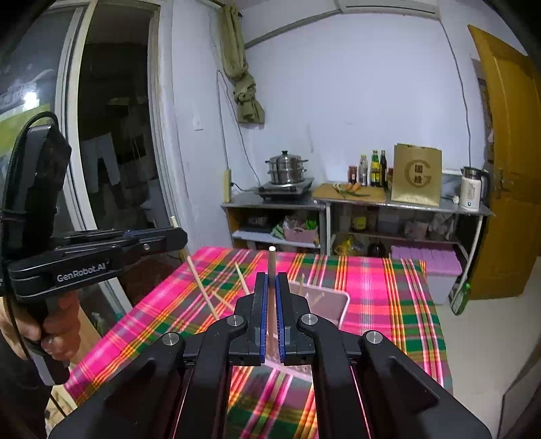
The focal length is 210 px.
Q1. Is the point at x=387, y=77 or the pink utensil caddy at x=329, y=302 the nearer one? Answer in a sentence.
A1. For the point at x=387, y=77 versus the pink utensil caddy at x=329, y=302, closer to the camera is the pink utensil caddy at x=329, y=302.

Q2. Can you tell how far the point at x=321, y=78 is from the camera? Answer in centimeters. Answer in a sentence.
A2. The z-distance from the camera to the point at x=321, y=78 is 124.2 cm.

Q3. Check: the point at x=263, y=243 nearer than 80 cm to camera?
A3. No.

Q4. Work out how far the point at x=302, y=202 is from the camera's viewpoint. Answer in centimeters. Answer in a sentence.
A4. The camera is separated from the point at x=302, y=202 by 124.2 cm.

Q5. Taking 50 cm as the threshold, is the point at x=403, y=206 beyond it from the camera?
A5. Yes.

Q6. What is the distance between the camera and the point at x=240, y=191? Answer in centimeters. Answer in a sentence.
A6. The camera sees the point at x=240, y=191 at a depth of 163.5 cm.

